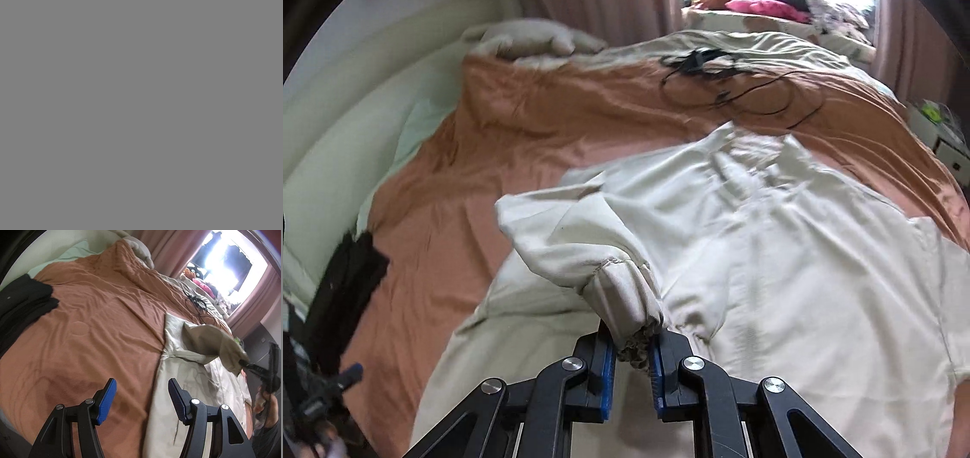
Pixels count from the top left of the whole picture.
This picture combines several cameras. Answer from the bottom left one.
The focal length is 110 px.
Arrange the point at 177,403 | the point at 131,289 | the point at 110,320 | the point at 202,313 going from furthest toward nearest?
the point at 202,313 → the point at 131,289 → the point at 110,320 → the point at 177,403

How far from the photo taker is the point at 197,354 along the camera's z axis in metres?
0.327

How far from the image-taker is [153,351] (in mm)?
302

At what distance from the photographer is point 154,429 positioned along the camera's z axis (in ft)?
0.522

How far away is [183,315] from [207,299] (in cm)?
89.2

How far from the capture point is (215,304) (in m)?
1.316

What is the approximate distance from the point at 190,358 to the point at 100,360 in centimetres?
27.0

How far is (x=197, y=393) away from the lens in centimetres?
27.8

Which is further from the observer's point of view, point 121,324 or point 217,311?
point 217,311

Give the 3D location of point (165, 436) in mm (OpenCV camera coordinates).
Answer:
(47, 163, 158)

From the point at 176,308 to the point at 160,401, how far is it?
60.1 cm

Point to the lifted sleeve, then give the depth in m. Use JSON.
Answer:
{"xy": [219, 345], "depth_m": 0.285}

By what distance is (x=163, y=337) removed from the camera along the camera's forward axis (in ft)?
1.214

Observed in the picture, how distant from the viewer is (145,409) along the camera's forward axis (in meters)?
0.192

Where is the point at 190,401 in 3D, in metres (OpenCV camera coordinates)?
(0.038, 0.039, 0.072)

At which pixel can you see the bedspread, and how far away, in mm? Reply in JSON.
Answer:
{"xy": [88, 338], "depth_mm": 231}

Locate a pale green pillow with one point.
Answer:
(73, 251)

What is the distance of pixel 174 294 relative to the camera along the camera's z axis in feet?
2.162

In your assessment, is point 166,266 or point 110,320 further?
point 166,266

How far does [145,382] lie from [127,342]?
0.113 m
